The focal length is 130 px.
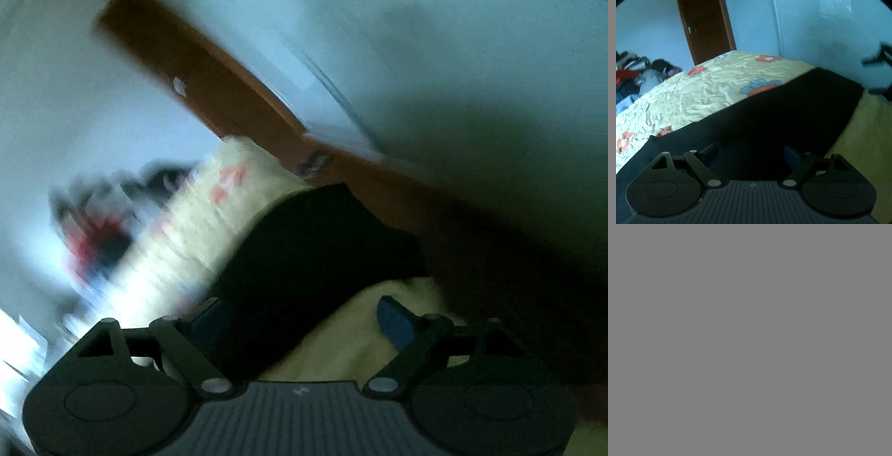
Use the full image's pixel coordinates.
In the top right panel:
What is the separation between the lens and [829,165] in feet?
0.226

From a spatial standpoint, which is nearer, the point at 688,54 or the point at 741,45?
the point at 741,45

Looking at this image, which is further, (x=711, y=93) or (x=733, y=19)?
(x=733, y=19)

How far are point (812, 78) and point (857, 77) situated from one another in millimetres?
402

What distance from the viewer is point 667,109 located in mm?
313

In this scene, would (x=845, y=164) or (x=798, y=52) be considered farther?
(x=798, y=52)

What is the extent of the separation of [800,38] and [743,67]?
0.468m

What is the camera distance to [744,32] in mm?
1057

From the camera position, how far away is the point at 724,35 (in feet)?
6.889

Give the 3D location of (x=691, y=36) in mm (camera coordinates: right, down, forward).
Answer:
(-1101, -1411, 1792)

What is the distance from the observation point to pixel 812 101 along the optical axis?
0.706 feet

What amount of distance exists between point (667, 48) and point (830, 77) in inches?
97.04

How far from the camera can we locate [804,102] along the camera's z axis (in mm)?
217

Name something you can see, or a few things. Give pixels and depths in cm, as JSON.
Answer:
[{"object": "yellow flowered bedspread", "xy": [698, 89], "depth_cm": 35.8}, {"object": "brown door", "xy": [705, 29], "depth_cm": 186.3}]

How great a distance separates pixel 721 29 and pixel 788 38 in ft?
6.392

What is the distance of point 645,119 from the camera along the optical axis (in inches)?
11.79

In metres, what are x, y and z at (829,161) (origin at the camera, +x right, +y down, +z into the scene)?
(0.056, 0.034, 0.077)

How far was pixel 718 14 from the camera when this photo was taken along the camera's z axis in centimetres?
181.2
